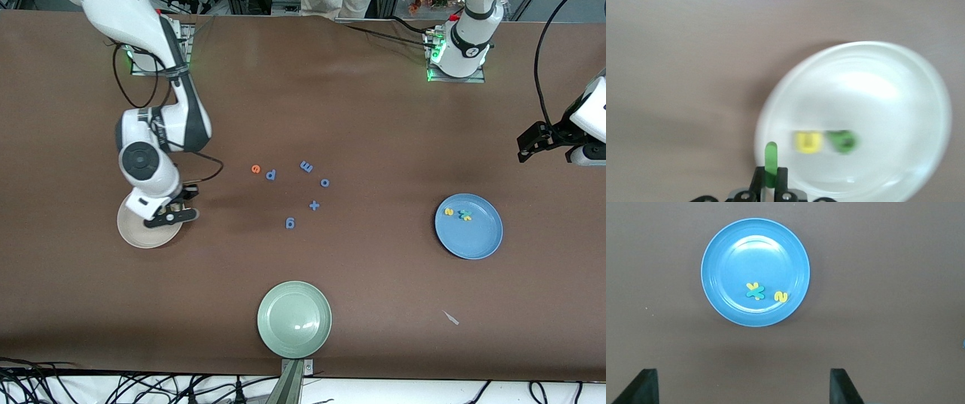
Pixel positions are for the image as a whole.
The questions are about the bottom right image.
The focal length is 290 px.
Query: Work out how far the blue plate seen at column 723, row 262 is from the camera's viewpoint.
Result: About 21.3 inches.
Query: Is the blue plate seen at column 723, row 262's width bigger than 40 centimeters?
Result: Nope.
